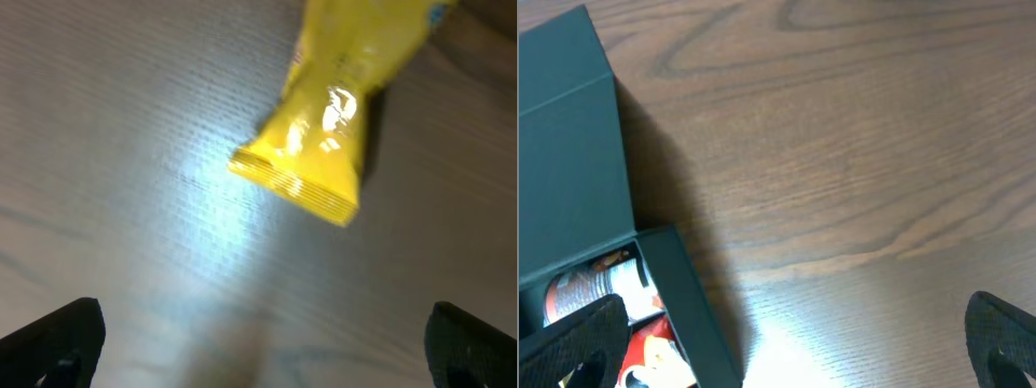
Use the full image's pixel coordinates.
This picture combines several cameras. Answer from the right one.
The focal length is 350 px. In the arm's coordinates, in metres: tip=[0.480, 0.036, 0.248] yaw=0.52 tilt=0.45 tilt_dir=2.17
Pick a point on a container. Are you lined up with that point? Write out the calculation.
Container: at (682, 302)
Spot straight below the gripper: (802, 232)
Error right in the picture ≈ -0.104 m
Error up in the picture ≈ -0.058 m
Picture right, in the arm's axes = (cos(yaw), sin(yaw)) = (cos(0.52), sin(0.52)) = (0.868, 0.497)
Picture up, in the arm's axes = (-sin(yaw), cos(yaw)) = (-0.497, 0.868)
Move = error right * picture right + error up * picture up = -0.104 * (0.868, 0.497) + (-0.058) * (-0.497, 0.868) = (-0.061, -0.102) m
Target = tip + move = (0.480, 0.036) + (-0.061, -0.102) = (0.419, -0.066) m
Length of the move = sqrt((-0.061)^2 + (-0.102)^2) = 0.119 m
Lined up (within 0.02 m)? 0.119 >= 0.02, so no
